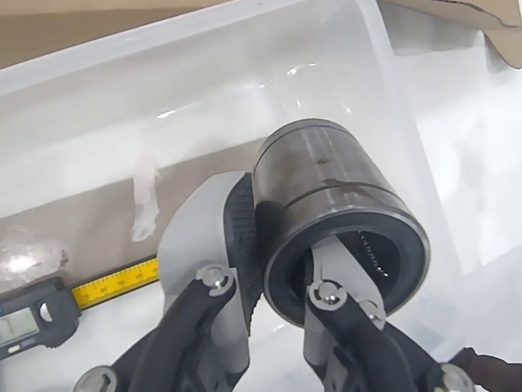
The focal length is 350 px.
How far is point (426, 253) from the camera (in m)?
0.114
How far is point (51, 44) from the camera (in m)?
0.161
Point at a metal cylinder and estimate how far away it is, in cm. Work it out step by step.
Location: (319, 186)
Edge pixels: (257, 227), (407, 210)
Span in the image = sqrt((407 - 257)**2 + (227 - 210)**2) = 151 px
True span ~ 5.0 cm
Distance from the camera = focal length * true span / span in the image = 350 * 5.0 / 151 = 11.6 cm
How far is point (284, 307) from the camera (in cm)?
12.1
